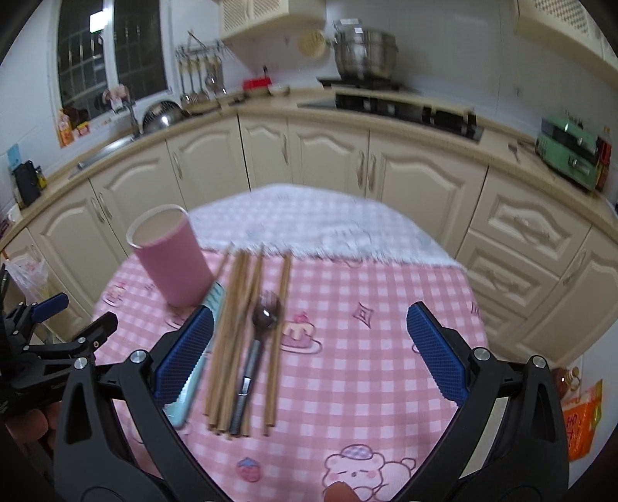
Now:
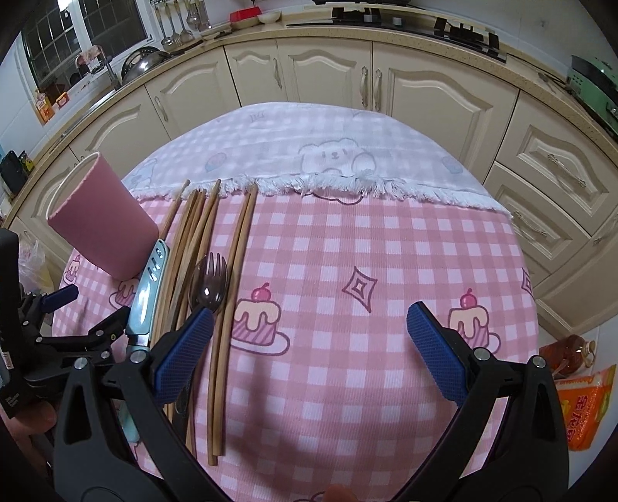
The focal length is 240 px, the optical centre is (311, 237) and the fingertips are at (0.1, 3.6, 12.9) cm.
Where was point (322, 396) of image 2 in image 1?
[344, 376]
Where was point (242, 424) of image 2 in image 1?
[290, 400]
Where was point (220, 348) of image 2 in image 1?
[275, 351]
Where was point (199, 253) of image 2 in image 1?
[254, 292]
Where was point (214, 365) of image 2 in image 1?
[271, 363]
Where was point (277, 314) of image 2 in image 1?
[312, 330]
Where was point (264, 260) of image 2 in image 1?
[301, 298]
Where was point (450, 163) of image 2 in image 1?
[422, 238]
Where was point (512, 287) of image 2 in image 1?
[463, 313]
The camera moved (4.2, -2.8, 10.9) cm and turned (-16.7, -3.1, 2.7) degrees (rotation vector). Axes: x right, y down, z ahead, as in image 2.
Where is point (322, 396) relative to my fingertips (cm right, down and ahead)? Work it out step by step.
In image 1: (344, 376)
Lens distortion: large, but it mostly cancels out here
Corrected for the turn = (344, 376) rotated by (16.7, 3.1, -2.7) degrees = (357, 293)
Disparity in y = 293 − 396 = -103 px
Pixels from centre = 293 − 237 = 56 px
Depth = (focal length × move down − pixels from centre × move ahead) ÷ disparity = (240 × (-2.8) − 56 × 10.9) ÷ (-103) = (-672 − 610.4) ÷ (-103) = -1282.4 ÷ (-103) = 12.5 cm
Right of the camera ≈ 0.7 cm
Down from the camera ≈ 9.9 cm
From the fingertips = (right, down, depth) − fingertips = (0.7, 9.9, 12.5) − (0.1, 3.6, 12.9) = (0.6, 6.3, -0.4) cm
Is that point where the fingertips would close? no
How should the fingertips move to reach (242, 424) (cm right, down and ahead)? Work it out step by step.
In image 1: (290, 400)
Lens distortion: too large to triangulate
Estimated depth ≈ 11.6 cm
Right of the camera ≈ -4.5 cm
Down from the camera ≈ 12.2 cm
From the fingertips = (right, down, depth) − fingertips = (-4.5, 12.2, 11.6) − (0.1, 3.6, 12.9) = (-4.6, 8.6, -1.3) cm
Is that point where the fingertips would close? no
